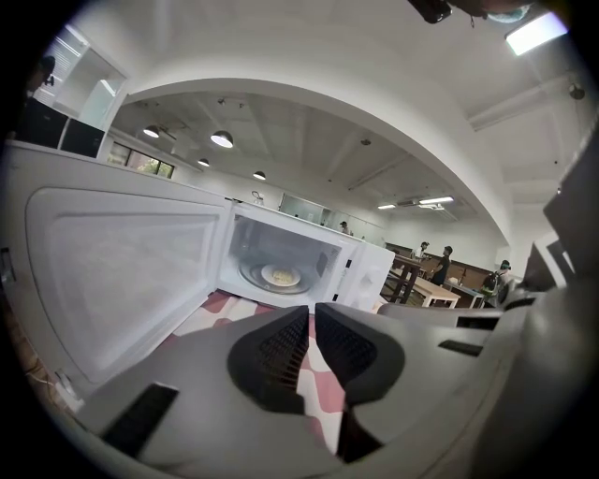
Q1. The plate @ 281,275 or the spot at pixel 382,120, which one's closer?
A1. The plate @ 281,275

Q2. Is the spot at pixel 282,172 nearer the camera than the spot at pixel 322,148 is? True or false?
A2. False

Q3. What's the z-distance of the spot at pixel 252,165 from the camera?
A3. 3.9 m

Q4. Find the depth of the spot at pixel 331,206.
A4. 4.3 m

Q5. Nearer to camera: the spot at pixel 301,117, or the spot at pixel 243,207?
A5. The spot at pixel 243,207

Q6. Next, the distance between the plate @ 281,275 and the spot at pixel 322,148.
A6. 3.3 m

